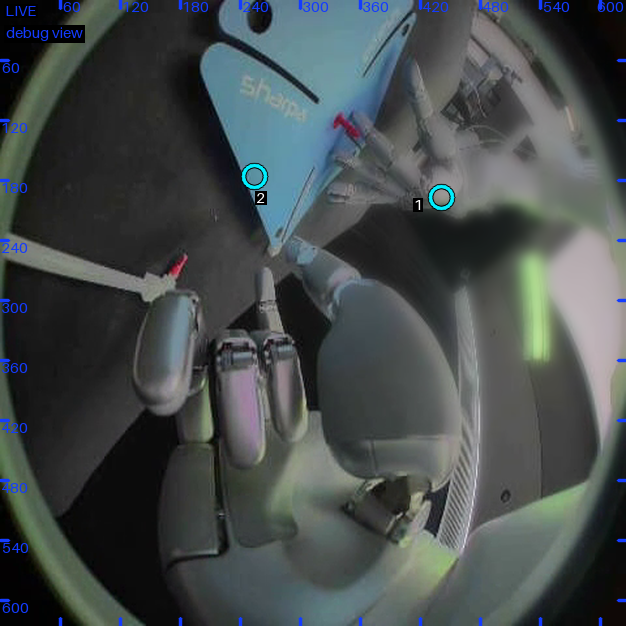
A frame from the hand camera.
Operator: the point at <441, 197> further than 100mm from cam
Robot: Yep
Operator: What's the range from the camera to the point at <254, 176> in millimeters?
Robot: 118mm
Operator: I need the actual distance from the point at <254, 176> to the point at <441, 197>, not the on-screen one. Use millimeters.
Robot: 231mm
